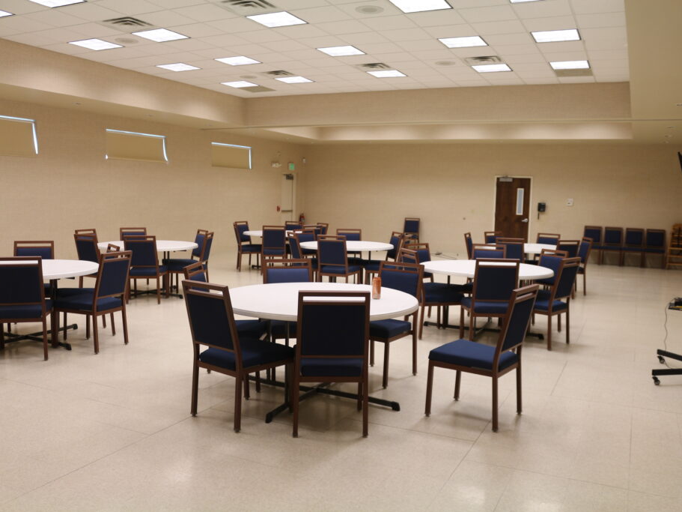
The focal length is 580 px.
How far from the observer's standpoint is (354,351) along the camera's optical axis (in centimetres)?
360

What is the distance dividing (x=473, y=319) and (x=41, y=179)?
8796 millimetres

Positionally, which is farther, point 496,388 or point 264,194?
point 264,194

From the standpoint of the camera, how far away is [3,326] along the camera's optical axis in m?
5.85

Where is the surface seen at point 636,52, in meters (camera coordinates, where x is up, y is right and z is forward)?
(1.86, 2.69, 5.29)

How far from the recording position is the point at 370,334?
454cm

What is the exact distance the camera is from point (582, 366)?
212 inches

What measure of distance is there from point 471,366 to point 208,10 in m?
5.35

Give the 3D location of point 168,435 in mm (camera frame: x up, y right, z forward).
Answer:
(-1124, -1081, 3676)

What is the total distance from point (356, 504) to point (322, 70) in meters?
8.53

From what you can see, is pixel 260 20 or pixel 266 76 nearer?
pixel 260 20

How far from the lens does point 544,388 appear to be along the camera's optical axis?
4.74 m

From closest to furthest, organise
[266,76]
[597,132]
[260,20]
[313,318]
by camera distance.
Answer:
[313,318], [260,20], [266,76], [597,132]

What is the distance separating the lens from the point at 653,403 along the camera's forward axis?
14.5 ft

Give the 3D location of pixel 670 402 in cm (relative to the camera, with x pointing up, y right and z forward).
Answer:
(-112, 253, 445)

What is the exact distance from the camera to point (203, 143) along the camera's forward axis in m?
14.8

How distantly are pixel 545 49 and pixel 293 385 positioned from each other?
6681mm

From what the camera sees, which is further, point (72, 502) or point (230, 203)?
point (230, 203)

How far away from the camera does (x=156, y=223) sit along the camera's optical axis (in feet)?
44.7

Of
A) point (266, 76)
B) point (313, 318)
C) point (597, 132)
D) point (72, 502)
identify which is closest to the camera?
point (72, 502)

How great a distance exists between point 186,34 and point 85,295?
13.3ft

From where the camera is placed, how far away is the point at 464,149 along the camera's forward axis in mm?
16619

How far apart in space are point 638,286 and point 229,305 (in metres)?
9.49
